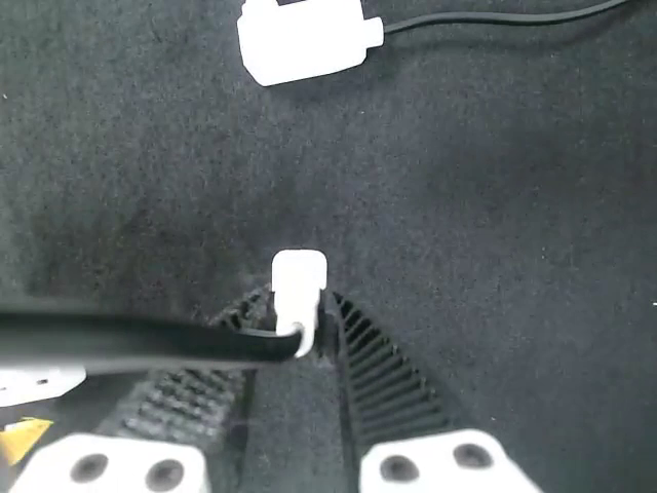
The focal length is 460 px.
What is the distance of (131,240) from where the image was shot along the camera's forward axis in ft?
0.740

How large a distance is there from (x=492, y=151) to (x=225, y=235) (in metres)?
0.125

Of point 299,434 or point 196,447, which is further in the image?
point 299,434

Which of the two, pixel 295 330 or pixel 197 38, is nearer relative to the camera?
pixel 295 330

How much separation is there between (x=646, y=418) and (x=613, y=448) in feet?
0.064

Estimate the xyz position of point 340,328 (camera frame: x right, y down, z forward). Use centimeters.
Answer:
(0.4, 2.1, 11.1)

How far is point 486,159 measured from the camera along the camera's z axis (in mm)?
201

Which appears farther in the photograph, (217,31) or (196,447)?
(217,31)

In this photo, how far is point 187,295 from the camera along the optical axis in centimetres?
22.5

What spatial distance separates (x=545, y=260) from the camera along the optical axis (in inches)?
8.00

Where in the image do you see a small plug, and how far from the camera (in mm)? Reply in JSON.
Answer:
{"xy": [299, 278], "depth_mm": 124}

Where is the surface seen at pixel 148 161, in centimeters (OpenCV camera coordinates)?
(-8.2, -3.7, 22.0)

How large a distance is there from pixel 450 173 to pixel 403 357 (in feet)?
0.405

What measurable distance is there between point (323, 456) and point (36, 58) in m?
0.235

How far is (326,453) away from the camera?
0.226 metres

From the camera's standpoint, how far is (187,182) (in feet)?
0.718

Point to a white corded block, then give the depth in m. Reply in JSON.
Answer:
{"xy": [303, 46], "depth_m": 0.184}

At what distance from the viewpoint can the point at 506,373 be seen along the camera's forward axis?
0.691ft

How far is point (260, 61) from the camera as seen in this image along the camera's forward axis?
0.618 feet
